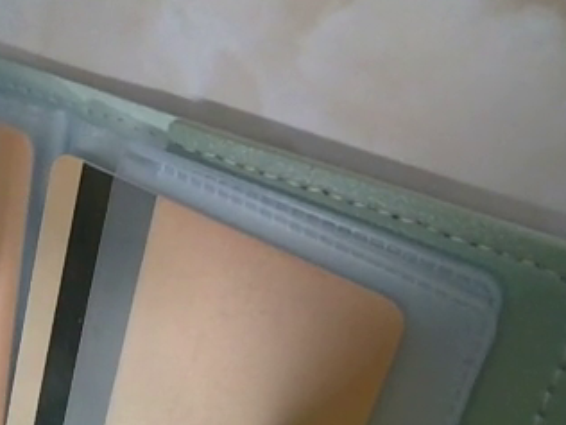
Compute the depth of the point at (167, 219) in camera coordinates. [cm]
=> around 9.9 centimeters
Quick one: the point at (49, 74) nearer the lens than the point at (480, 124)?
=> no
Judge whether the point at (439, 286) lies more than 5 centimeters away from the camera.
=> yes
For this image, is the point at (180, 138) less than 20 centimeters away from the camera?
=> yes
